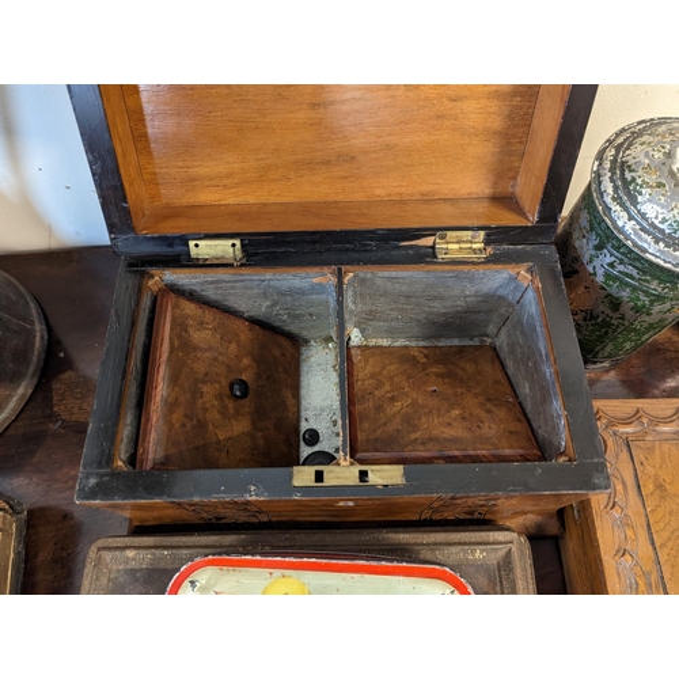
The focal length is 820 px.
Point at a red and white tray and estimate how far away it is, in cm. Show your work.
Pixel: (314, 577)
Opposite edges: (175, 577), (469, 585)
Apparent size = √((469 − 175)² + (585 − 577)²) = 294 px
Physical size ≈ 12.9 cm
Depth = focal length × physical size / apparent size = 820 × 12.9 / 294 = 36.0 cm
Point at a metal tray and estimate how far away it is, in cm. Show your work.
Pixel: (406, 545)
Opposite edges: (88, 557), (528, 553)
Apparent size = √((528 − 88)² + (557 − 553)²) = 440 px
Physical size ≈ 21.2 cm
Depth = focal length × physical size / apparent size = 820 × 21.2 / 440 = 39.5 cm
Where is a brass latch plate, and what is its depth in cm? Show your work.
Pixel: (348, 475)
Opposite edges: (292, 475), (404, 475)
Apparent size = 404 − 292 = 112 px
Physical size ≈ 4.6 cm
Depth = focal length × physical size / apparent size = 820 × 4.6 / 112 = 33.7 cm
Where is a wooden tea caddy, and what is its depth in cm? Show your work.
Pixel: (342, 298)
Opposite edges: (122, 273), (575, 338)
Apparent size = √((575 − 122)² + (338 − 273)²) = 458 px
Physical size ≈ 21.5 cm
Depth = focal length × physical size / apparent size = 820 × 21.5 / 458 = 38.5 cm
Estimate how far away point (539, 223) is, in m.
0.379
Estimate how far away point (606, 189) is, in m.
0.382
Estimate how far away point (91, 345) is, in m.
0.489
